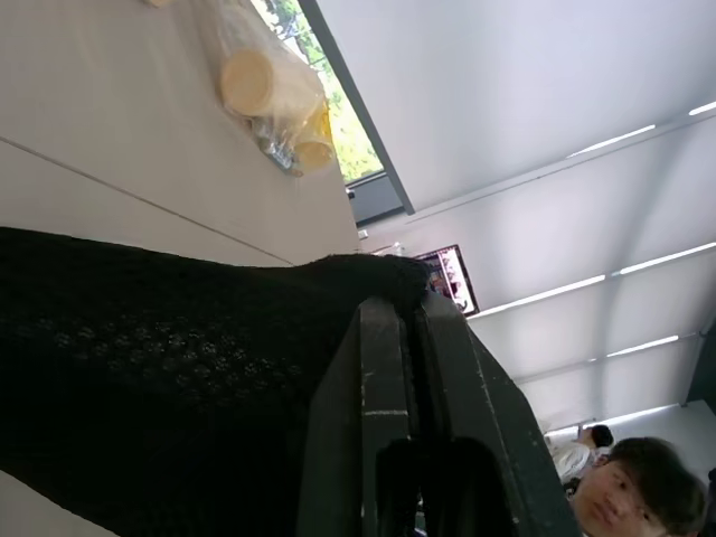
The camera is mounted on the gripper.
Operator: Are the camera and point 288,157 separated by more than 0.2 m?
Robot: Yes
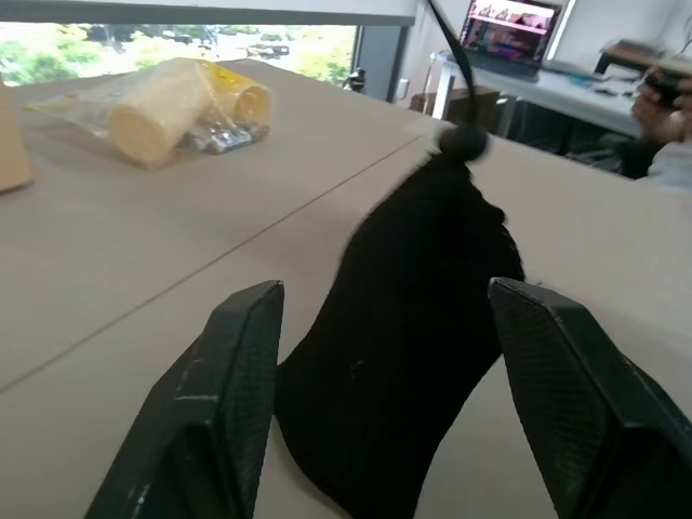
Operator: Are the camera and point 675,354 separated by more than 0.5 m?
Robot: No
